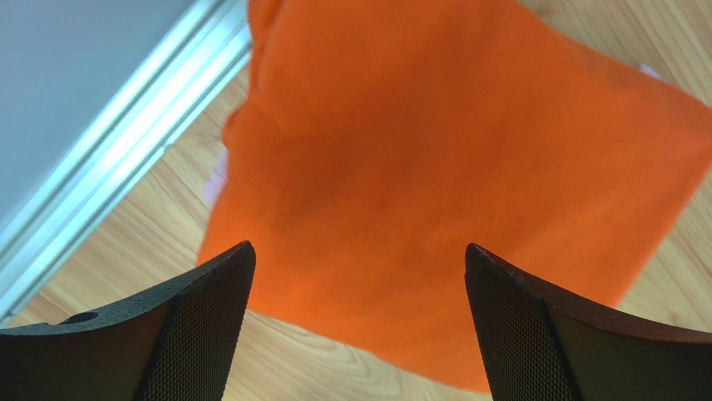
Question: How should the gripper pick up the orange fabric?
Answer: It should pinch a raised fold or a loose edge of the fabric and lift it gently.

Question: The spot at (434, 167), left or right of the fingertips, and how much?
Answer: right by 0.044 m

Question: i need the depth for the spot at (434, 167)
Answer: 0.213 m

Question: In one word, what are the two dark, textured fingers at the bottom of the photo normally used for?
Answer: Gripping

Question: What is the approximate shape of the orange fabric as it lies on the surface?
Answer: It is roughly four-sided, with uneven, softly curved edges.

